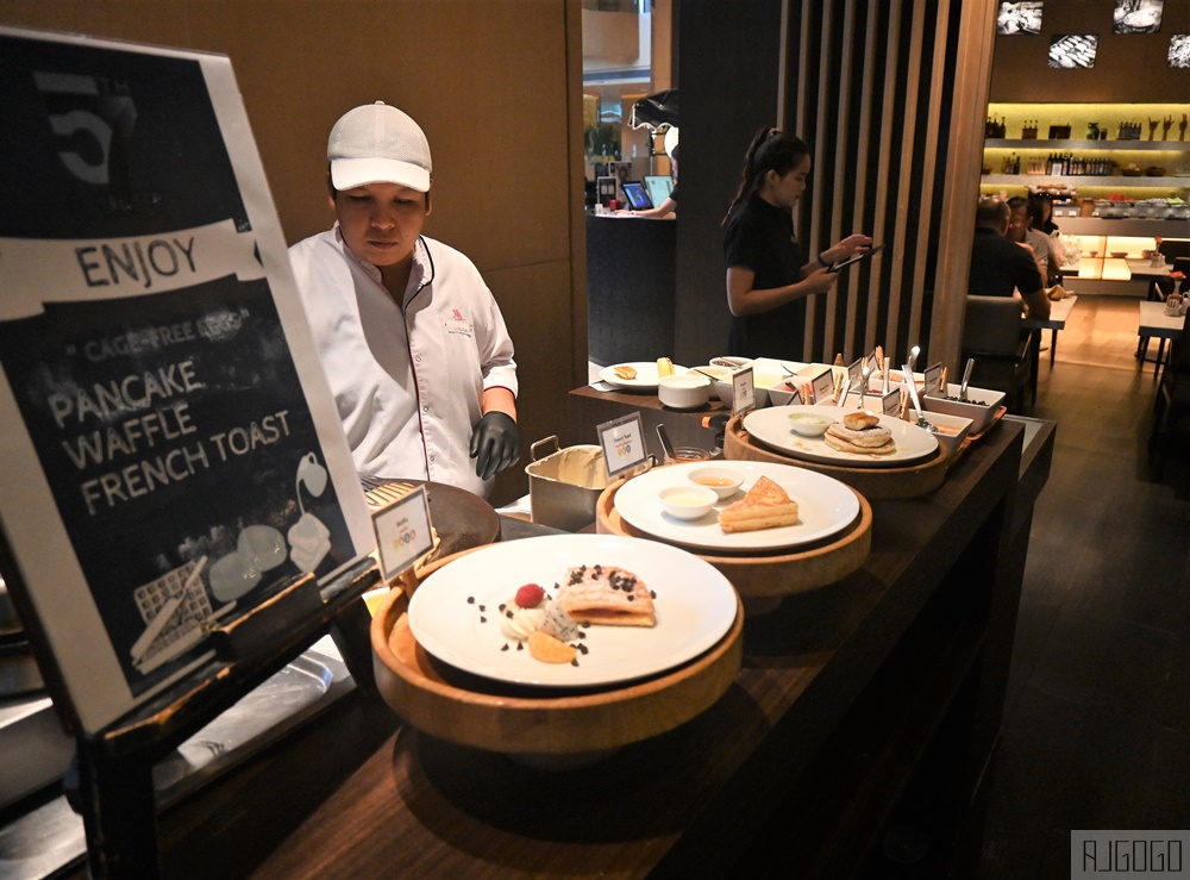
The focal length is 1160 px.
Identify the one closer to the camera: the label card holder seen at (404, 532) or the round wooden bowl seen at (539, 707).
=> The round wooden bowl
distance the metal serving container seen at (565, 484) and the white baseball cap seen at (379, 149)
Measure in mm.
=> About 695 mm
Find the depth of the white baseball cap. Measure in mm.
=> About 1834 mm
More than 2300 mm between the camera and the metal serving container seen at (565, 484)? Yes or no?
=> No
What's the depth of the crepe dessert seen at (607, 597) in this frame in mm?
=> About 1049 mm
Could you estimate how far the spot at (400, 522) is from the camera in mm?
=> About 1067 mm
